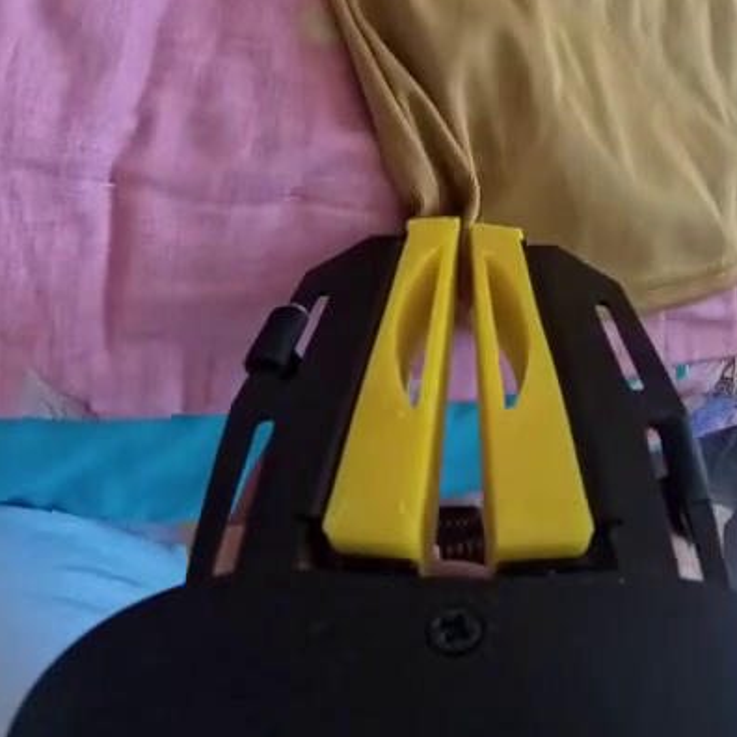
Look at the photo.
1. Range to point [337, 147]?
18.3 centimeters
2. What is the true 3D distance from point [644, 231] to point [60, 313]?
25.1 centimeters
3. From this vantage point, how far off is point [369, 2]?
17.3 centimeters
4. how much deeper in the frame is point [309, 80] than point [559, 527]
10.9 centimeters
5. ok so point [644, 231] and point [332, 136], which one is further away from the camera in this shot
point [644, 231]
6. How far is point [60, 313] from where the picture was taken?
16.6 centimeters
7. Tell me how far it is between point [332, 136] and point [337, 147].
0.5 centimeters
